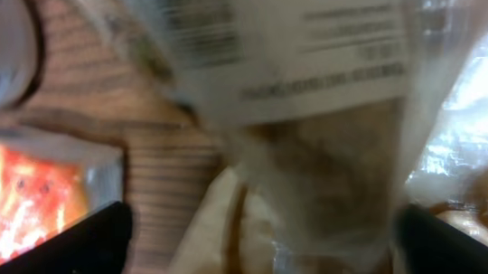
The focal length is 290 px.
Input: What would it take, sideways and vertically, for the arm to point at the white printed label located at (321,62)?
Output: right by 16 millimeters / up by 48 millimeters
